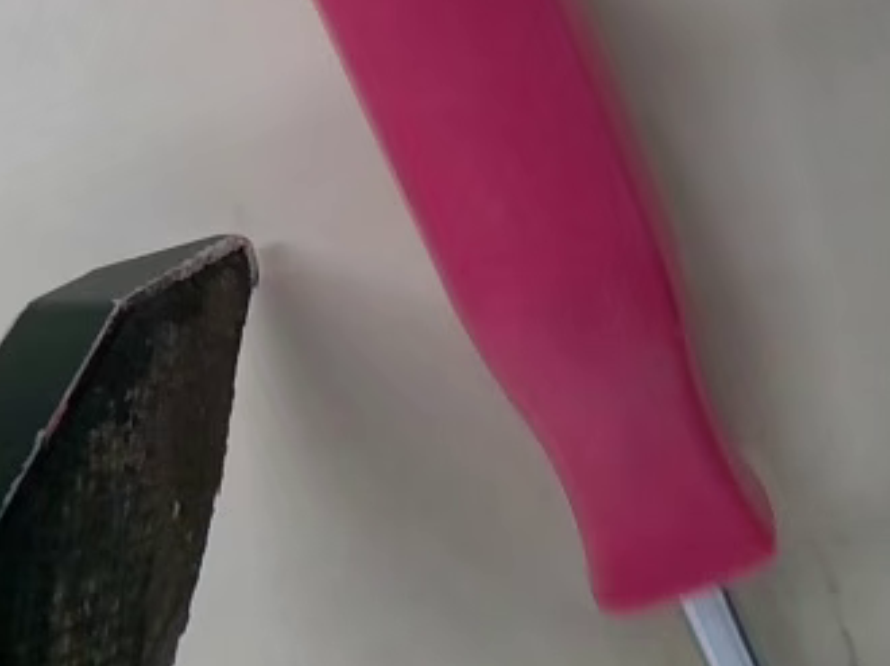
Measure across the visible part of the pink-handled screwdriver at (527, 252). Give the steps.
Physical size ≈ 1.9 cm
Edge pixels: (446, 286), (654, 202)
Size in the image = √((654 − 446)² + (286 − 202)²) = 224 px
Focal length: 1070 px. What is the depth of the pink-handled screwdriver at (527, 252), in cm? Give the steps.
Distance = focal length × physical size / size in the image = 1070 × 1.9 / 224 = 9.1 cm
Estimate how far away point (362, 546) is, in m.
0.11
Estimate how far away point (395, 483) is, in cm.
10.7
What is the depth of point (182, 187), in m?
0.10
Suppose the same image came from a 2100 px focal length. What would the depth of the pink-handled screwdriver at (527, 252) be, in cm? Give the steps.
Distance = focal length × physical size / size in the image = 2100 × 1.9 / 224 = 17.8 cm
